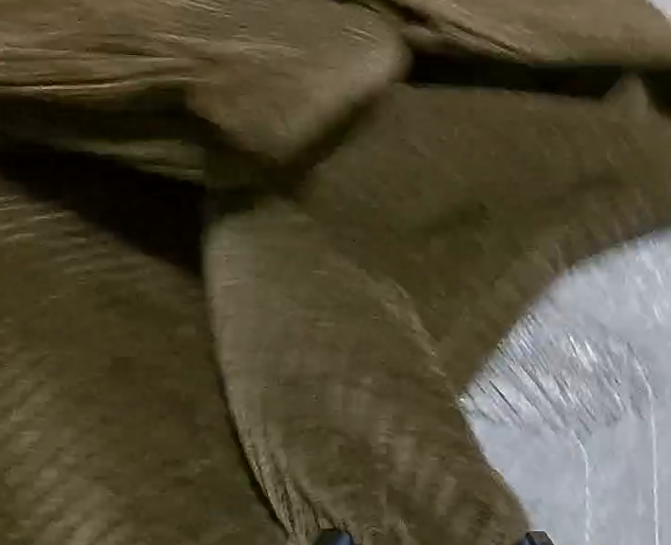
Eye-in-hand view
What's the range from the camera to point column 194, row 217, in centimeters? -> 23.1
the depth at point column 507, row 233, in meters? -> 0.264
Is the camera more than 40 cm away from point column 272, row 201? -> No.
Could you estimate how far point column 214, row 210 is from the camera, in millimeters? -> 226
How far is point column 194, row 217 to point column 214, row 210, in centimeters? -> 1.0
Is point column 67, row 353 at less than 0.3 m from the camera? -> Yes.
